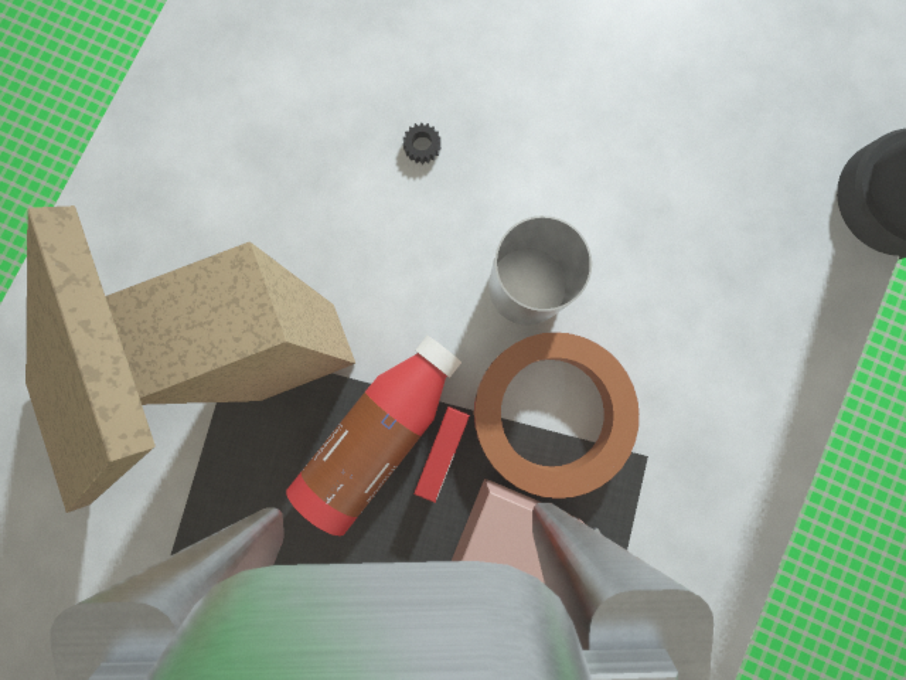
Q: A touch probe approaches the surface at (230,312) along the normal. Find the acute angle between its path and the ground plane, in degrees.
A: 90
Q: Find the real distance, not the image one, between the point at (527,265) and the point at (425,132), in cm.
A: 12.5
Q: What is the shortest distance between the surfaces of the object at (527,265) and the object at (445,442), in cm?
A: 7.4
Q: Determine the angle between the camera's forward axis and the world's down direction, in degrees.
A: 6
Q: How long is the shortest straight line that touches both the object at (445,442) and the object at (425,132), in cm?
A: 18.1
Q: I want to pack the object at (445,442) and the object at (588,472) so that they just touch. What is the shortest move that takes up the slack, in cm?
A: 0.4
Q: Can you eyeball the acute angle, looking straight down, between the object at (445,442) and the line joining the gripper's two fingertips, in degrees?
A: 67
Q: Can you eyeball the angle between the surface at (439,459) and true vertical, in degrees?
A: 90
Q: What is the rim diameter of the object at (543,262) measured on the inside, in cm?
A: 5.6
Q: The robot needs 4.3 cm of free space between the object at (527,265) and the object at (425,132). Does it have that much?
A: Yes.
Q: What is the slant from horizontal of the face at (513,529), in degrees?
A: 0
